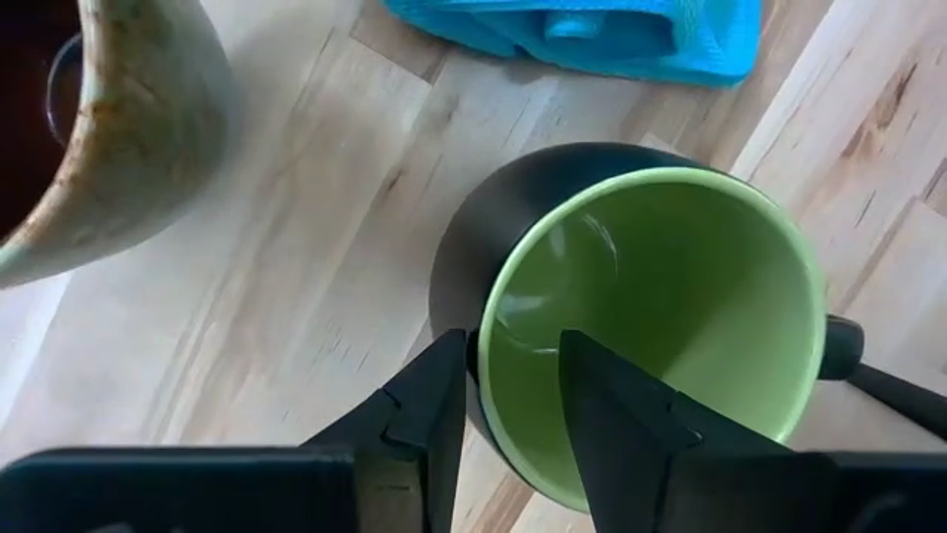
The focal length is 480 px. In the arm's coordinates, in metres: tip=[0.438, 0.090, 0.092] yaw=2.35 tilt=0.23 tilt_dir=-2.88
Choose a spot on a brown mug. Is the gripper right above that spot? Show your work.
Brown mug: pixel (127, 126)
Spot straight below the gripper: (474, 278)
Error right in the image: about -0.077 m
Error up in the image: about 0.050 m
Image right, in the arm's axes = (cos(yaw), sin(yaw)) = (cos(2.35), sin(2.35)) = (-0.703, 0.711)
Image up, in the arm's axes = (-sin(yaw), cos(yaw)) = (-0.711, -0.703)
Move = error right * image right + error up * image up = -0.077 * (-0.703, 0.711) + 0.050 * (-0.711, -0.703) = (0.019, -0.090) m
Target = tip + move = (0.438, 0.090) + (0.019, -0.090) = (0.457, 0.000) m
Distance to move = sqrt(0.019^2 + (-0.090)^2) = 0.092 m
Lined up (within 0.02 m)? 0.092 >= 0.02, so no
